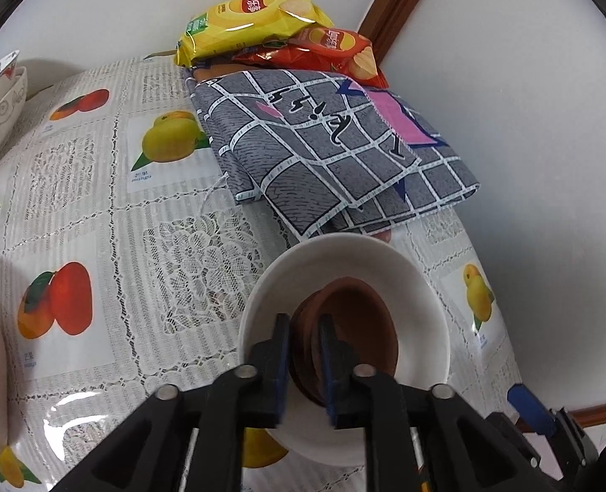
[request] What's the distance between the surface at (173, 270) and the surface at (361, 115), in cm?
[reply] Somewhere around 23 cm.
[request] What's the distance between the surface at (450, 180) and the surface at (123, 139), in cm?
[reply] Somewhere around 33 cm.
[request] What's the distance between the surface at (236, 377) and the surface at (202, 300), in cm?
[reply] Somewhere around 9 cm.
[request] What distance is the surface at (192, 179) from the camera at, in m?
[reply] Somewhere near 0.19 m.
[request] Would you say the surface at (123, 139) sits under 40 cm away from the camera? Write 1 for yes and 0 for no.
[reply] 1
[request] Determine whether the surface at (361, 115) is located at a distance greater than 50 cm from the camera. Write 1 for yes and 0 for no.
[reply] 0
